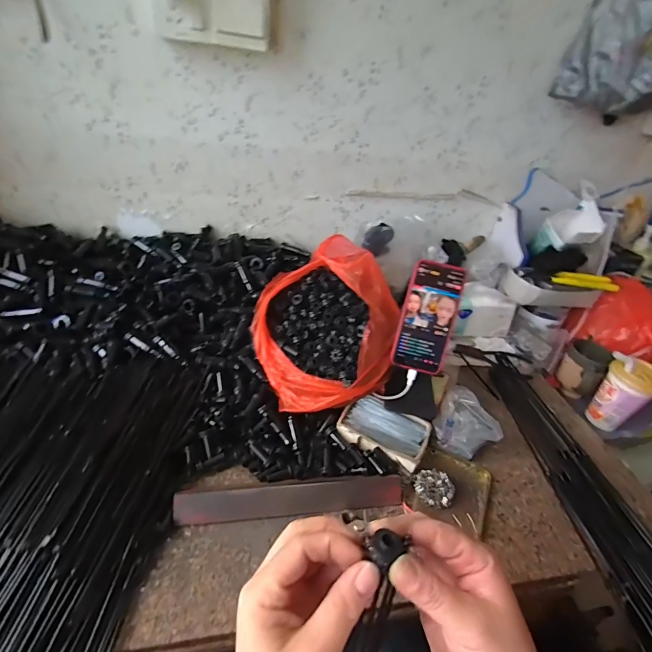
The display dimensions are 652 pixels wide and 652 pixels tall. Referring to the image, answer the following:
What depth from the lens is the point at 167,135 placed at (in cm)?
68.1

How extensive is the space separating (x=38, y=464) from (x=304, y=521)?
368 mm

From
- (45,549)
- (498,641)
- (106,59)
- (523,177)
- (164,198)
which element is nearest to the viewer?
(498,641)

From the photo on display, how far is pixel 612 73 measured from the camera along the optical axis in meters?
0.67

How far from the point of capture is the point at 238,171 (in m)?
0.73

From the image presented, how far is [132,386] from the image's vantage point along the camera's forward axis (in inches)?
20.35

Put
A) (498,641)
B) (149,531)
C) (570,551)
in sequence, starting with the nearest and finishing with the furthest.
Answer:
1. (498,641)
2. (149,531)
3. (570,551)

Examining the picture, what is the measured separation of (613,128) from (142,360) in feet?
3.50

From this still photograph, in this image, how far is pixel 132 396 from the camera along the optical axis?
1.661 ft

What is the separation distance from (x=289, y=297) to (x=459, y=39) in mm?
564

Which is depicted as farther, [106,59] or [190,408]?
[106,59]

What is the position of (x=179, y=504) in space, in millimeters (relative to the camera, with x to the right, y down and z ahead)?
(-176, 214, 446)

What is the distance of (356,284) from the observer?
0.59m

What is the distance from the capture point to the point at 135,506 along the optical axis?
0.42 meters

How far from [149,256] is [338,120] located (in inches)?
17.73

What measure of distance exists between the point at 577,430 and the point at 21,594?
0.80 meters

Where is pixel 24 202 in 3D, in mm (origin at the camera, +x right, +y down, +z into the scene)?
(-572, -233, 702)

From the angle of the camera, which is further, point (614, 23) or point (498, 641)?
point (614, 23)

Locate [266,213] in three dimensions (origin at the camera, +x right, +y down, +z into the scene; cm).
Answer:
(-12.9, -24.4, 80.2)

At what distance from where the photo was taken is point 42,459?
43.4 centimetres

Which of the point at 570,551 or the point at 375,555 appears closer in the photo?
the point at 375,555

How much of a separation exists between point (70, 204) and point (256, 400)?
1.808 ft

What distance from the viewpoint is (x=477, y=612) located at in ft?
0.67
